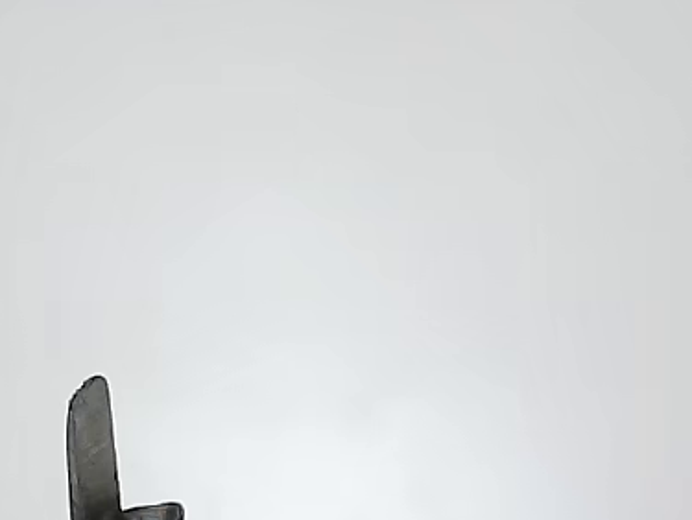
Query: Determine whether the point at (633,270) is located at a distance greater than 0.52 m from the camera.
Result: Nope
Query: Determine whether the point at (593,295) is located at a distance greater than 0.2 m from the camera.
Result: Yep
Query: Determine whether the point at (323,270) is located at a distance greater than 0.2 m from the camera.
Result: Yep
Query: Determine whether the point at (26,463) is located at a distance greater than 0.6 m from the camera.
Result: Nope
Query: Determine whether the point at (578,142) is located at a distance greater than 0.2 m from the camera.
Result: Yep
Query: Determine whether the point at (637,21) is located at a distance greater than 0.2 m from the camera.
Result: Yep
